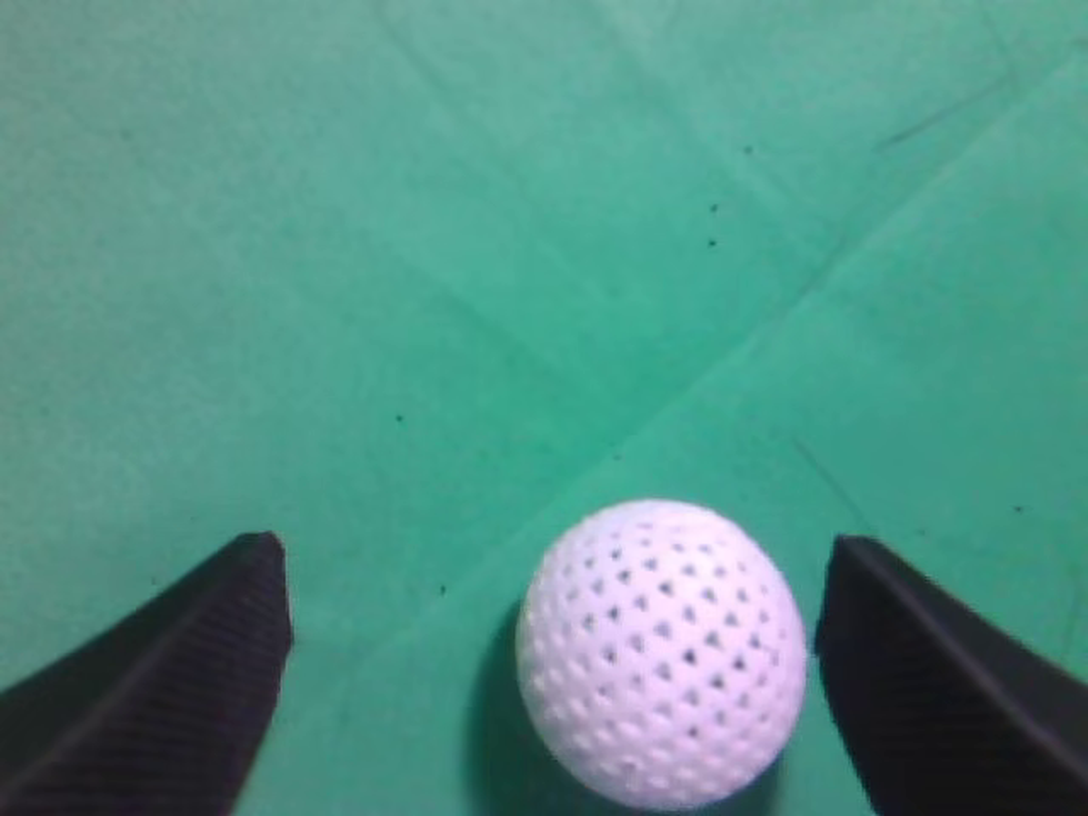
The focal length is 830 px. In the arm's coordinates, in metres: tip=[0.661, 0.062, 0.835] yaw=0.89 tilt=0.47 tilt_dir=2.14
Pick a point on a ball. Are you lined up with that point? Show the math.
Ball: pixel (663, 655)
Going straight down, the gripper lands at: (559, 600)
Offset right in the picture: about 0.009 m
Offset up in the picture: about -0.003 m
Picture right, in the arm's axes = (cos(yaw), sin(yaw)) = (cos(0.89), sin(0.89)) = (0.629, 0.777)
Picture up, in the arm's axes = (-sin(yaw), cos(yaw)) = (-0.777, 0.629)
Move = offset right * picture right + offset up * picture up = 0.009 * (0.629, 0.777) + (-0.003) * (-0.777, 0.629) = (0.008, 0.005) m
New position = tip + move = (0.661, 0.062) + (0.008, 0.005) = (0.669, 0.067) m
Length of the move = sqrt(0.008^2 + 0.005^2) = 0.009 m
Lined up (within 0.02 m)? 0.009 < 0.02, so yes
